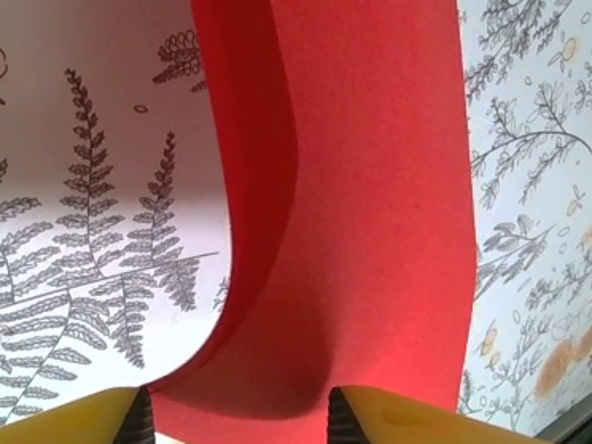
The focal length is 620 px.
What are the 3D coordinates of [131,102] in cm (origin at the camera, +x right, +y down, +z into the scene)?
(-3.5, -2.5, 12.7)

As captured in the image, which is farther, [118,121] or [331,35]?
[118,121]

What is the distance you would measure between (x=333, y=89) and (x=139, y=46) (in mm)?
49

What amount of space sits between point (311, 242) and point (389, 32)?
1.41 inches

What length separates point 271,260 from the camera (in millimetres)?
102

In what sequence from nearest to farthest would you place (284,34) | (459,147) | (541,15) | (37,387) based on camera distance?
1. (284,34)
2. (459,147)
3. (37,387)
4. (541,15)

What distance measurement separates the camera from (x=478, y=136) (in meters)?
0.227

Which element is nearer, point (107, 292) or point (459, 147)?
point (459, 147)

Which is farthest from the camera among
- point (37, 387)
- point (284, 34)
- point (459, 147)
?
point (37, 387)

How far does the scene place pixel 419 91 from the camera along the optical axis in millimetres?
106

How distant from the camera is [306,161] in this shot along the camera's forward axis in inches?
3.85

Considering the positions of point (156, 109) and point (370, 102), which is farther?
point (156, 109)

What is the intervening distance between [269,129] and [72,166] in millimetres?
49

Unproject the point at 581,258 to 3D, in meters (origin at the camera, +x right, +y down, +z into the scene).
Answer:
(0.150, 0.019, 0.345)

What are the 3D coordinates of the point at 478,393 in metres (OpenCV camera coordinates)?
(0.088, 0.084, 0.319)

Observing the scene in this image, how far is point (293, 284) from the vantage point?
0.104 meters

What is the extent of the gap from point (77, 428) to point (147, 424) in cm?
1.8

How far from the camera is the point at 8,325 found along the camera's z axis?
127 mm

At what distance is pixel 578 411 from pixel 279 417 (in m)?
0.412

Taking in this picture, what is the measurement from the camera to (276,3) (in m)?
0.090

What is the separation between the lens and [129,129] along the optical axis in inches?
5.08

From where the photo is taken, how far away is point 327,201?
0.101 meters
